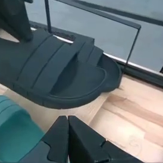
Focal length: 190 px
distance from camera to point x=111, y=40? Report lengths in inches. 72.5 inches
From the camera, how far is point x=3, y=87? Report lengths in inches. 18.7 inches
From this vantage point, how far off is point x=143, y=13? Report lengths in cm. 207.1 centimetres
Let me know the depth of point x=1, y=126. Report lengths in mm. 302 millimetres
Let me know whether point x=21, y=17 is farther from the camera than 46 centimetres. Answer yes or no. no
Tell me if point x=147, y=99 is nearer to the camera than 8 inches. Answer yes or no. no
